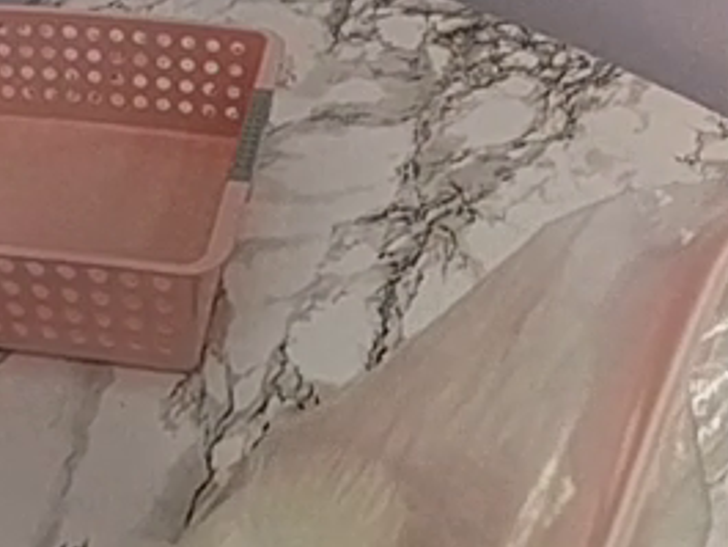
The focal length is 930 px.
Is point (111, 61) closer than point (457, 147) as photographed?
Yes

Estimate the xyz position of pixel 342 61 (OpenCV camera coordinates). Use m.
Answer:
(-0.016, -0.156, 0.675)

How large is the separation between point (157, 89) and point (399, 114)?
16.7cm

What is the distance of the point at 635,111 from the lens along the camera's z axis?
2.272ft

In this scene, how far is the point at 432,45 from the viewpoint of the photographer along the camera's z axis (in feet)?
2.33

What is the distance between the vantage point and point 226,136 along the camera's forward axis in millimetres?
586

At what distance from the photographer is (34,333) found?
1.445ft

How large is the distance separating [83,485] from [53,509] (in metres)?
0.02

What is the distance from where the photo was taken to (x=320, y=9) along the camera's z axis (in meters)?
0.72

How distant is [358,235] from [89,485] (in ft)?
0.72

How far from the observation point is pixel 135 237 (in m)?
0.52

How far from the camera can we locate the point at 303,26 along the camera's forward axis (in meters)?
0.70

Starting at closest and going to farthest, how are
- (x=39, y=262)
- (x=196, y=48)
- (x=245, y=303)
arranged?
(x=39, y=262)
(x=245, y=303)
(x=196, y=48)

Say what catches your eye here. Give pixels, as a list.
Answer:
- pink zip strip (613, 512)

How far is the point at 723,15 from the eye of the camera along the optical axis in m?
0.69

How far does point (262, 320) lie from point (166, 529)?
0.437ft

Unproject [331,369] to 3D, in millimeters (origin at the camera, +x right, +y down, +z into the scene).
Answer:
(-17, 49, 473)
